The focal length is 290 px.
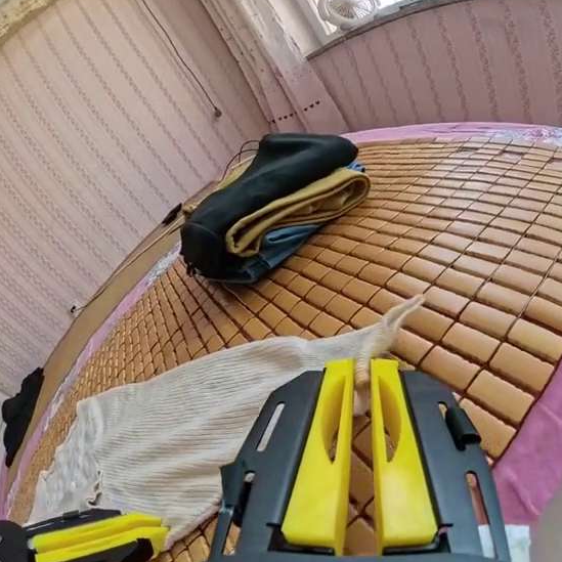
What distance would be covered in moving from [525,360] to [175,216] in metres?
1.76

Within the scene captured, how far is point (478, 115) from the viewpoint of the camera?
99.7 centimetres

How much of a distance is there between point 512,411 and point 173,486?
0.33m

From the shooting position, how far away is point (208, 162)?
6.755ft

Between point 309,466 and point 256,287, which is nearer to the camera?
point 309,466

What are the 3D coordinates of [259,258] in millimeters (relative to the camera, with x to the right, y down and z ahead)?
(-33, -35, 454)

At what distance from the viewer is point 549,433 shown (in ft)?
0.37

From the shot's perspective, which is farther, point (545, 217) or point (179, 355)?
point (179, 355)

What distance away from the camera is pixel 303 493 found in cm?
5.7

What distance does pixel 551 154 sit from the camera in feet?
1.08

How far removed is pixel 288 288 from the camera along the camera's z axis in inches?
15.82

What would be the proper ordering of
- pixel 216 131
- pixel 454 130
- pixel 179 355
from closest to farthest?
1. pixel 179 355
2. pixel 454 130
3. pixel 216 131

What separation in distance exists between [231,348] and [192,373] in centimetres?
7.1

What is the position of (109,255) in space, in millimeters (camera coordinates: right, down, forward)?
(-1186, -234, 1897)

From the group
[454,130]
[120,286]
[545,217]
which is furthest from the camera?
[120,286]

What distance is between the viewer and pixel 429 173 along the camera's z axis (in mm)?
459

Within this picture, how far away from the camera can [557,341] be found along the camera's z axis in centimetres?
14.2

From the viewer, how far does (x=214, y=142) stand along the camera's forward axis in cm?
204.5

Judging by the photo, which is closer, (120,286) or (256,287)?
(256,287)

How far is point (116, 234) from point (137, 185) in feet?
1.13

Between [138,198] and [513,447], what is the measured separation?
2228 mm

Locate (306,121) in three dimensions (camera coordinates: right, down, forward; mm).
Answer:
(110, -1056, 1819)

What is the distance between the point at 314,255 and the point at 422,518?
0.40 metres
